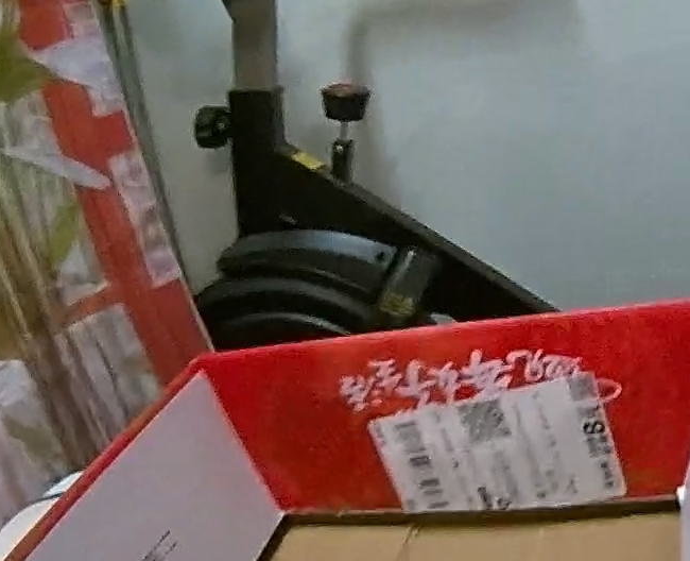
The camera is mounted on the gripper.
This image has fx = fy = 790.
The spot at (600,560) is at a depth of 15 inches.
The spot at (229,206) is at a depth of 49 inches.
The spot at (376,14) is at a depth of 44 inches.
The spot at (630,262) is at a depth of 43 inches.
